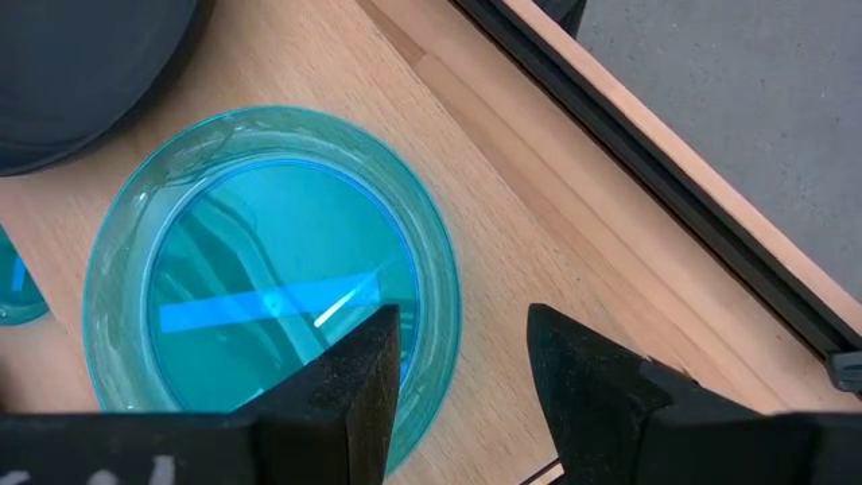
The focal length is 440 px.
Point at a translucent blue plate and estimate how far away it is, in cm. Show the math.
Pixel: (274, 231)
Edge pixels: (98, 236), (459, 313)
Size in pixels = √((459 − 98)² + (313 − 236)²) = 369 px
True size ≈ 15.2 cm
Depth = focal length × true size ÷ size in pixels = 440 × 15.2 ÷ 369 = 18.1 cm
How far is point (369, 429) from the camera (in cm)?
7.2
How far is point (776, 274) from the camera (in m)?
0.270
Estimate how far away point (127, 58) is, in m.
0.189
